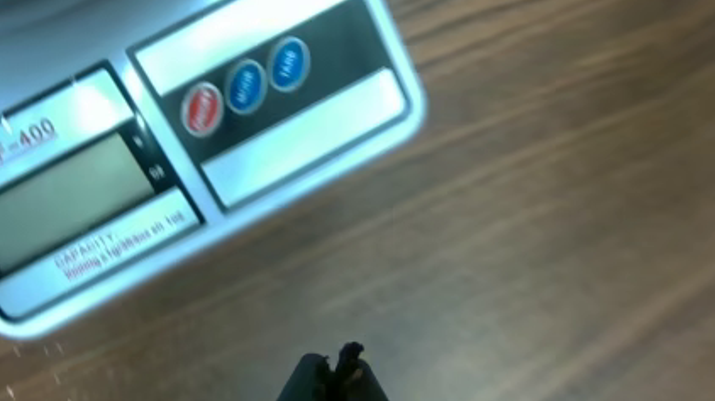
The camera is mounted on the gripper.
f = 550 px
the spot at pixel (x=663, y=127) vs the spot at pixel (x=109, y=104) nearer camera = The spot at pixel (x=109, y=104)
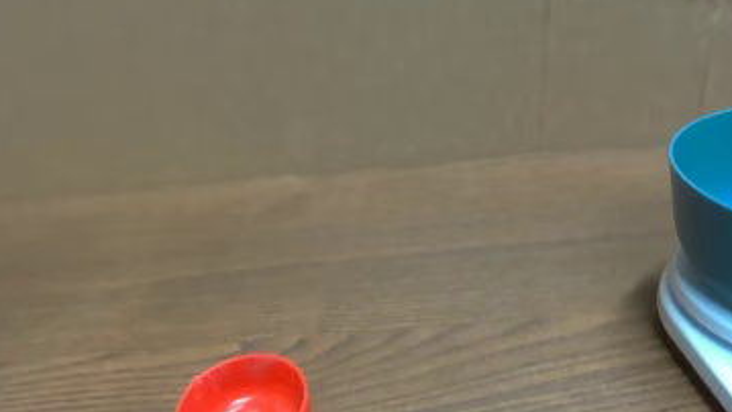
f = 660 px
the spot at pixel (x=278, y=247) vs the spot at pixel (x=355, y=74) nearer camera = The spot at pixel (x=278, y=247)
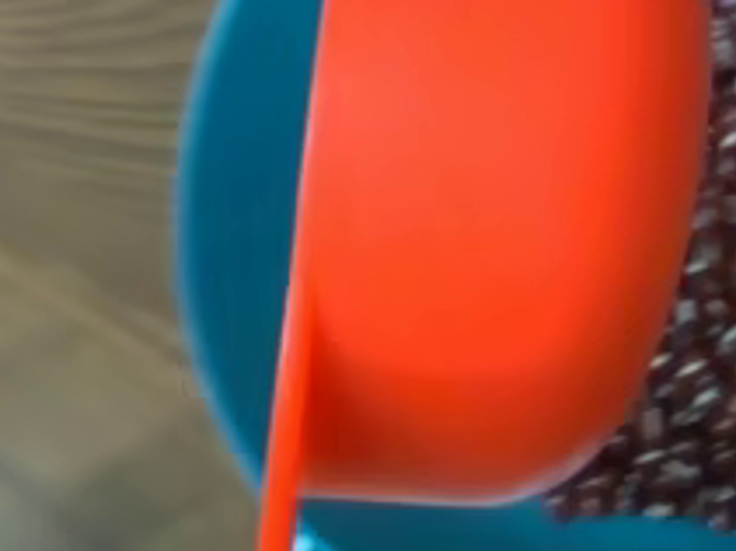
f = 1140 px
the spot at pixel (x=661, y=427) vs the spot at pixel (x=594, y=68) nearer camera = The spot at pixel (x=594, y=68)
